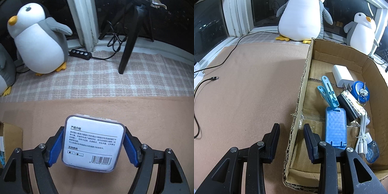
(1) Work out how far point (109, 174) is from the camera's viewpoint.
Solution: ~12.3 centimetres
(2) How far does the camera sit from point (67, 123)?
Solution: ~8.8 centimetres
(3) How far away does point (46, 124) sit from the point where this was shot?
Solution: ~17.3 centimetres
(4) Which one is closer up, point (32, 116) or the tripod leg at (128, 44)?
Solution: the tripod leg at (128, 44)
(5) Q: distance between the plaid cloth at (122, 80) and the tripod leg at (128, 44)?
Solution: ~8.1 centimetres
